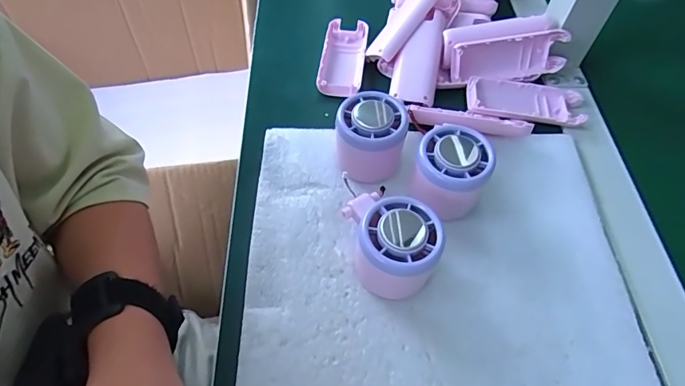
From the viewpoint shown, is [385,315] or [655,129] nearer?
[385,315]

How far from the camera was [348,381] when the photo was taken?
0.990 feet

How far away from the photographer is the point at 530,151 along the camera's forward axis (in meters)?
0.421

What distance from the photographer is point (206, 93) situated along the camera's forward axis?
36.98 inches

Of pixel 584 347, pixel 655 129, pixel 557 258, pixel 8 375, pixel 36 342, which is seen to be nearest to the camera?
pixel 8 375

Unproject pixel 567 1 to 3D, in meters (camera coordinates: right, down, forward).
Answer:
(0.210, -0.180, 0.445)

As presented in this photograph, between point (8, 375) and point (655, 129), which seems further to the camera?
point (655, 129)

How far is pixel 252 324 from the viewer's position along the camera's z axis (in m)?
0.319

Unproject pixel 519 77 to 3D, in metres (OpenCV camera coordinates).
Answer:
(0.173, -0.113, 0.463)

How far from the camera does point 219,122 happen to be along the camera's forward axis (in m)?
0.952

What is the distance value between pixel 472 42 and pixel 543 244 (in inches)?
7.76

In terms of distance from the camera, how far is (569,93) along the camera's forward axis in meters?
0.460

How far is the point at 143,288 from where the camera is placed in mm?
263

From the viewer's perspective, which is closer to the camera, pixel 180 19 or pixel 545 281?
pixel 545 281

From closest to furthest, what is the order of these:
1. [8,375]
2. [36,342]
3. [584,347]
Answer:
[8,375], [36,342], [584,347]

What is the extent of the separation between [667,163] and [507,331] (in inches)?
26.28

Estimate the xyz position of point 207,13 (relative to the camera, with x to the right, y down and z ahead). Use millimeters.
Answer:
(-249, -330, 823)

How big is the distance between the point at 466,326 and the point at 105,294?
0.770 ft

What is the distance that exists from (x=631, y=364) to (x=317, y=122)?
0.985 ft

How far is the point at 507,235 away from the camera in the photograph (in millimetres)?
368

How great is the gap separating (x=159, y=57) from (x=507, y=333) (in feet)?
2.684

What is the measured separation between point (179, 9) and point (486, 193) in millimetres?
681

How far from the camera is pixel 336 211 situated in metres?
0.371
